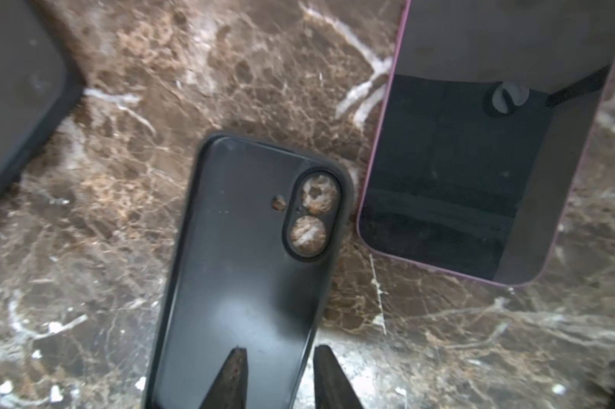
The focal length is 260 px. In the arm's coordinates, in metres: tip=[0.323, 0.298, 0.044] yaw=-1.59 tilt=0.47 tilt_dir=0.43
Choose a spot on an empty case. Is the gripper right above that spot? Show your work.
Empty case: at (239, 265)
Spot straight below the gripper: (292, 323)
Offset right in the image ≈ -0.025 m
Offset up in the image ≈ 0.026 m
Image right, in the arm's axes = (cos(yaw), sin(yaw)) = (cos(-1.59), sin(-1.59)) = (-0.019, -1.000)
Image up, in the arm's axes = (-sin(yaw), cos(yaw)) = (1.000, -0.019)
Move = offset right * image right + offset up * image up = -0.025 * (-0.019, -1.000) + 0.026 * (1.000, -0.019) = (0.026, 0.025) m
Target = tip + move = (0.323, 0.298) + (0.026, 0.025) = (0.349, 0.323) m
Distance to move = sqrt(0.026^2 + 0.025^2) = 0.036 m
Lined up (within 0.02 m)? 0.036 >= 0.02, so no
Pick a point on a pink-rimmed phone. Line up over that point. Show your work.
Pink-rimmed phone: at (490, 145)
Spot straight below the gripper: (292, 323)
Offset right in the image ≈ 0.079 m
Offset up in the image ≈ 0.074 m
Image right, in the arm's axes = (cos(yaw), sin(yaw)) = (cos(-1.59), sin(-1.59)) = (-0.019, -1.000)
Image up, in the arm's axes = (-sin(yaw), cos(yaw)) = (1.000, -0.019)
Move = offset right * image right + offset up * image up = 0.079 * (-0.019, -1.000) + 0.074 * (1.000, -0.019) = (0.072, -0.080) m
Target = tip + move = (0.323, 0.298) + (0.072, -0.080) = (0.395, 0.218) m
Distance to move = sqrt(0.072^2 + (-0.080)^2) = 0.108 m
Lined up to begin with (within 0.02 m)? 0.108 >= 0.02, so no
